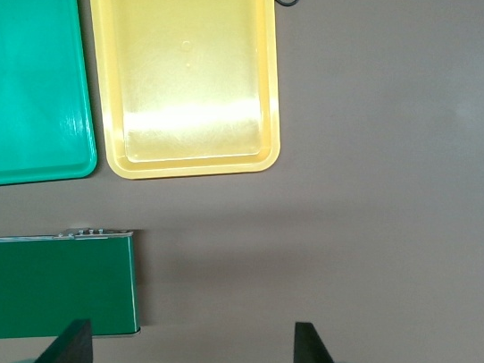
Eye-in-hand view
How far do I shift left or right to line up with the yellow tray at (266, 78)?
About 86 millimetres right.
Along the approach direction, how far must the gripper still advance to reach the yellow tray?
About 382 millimetres, forward only.
In the tool frame, what's the up-or-down component of the offset to the yellow tray from the tool axis?
Should be 207 millimetres up.
